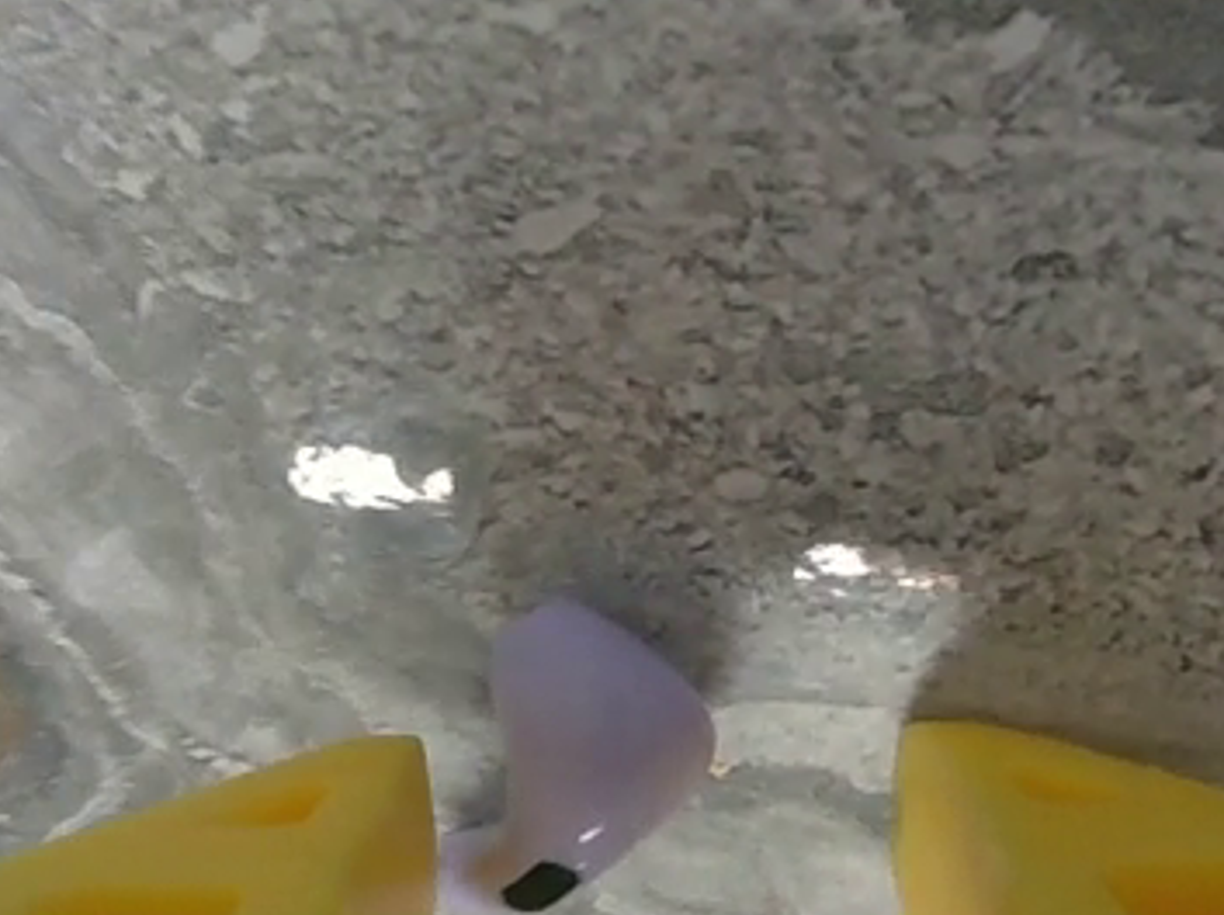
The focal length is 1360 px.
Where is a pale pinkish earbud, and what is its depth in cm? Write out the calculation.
Pixel: (605, 733)
Endpoints: (553, 901), (621, 628)
Apparent span = sqrt((621 - 553)^2 + (901 - 628)^2) = 281 px
Actual span ≈ 1.9 cm
Distance = focal length * actual span / apparent span = 1360 * 1.9 / 281 = 9.2 cm
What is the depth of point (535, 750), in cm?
9.2
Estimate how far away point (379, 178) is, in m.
0.086
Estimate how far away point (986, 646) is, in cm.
8.7
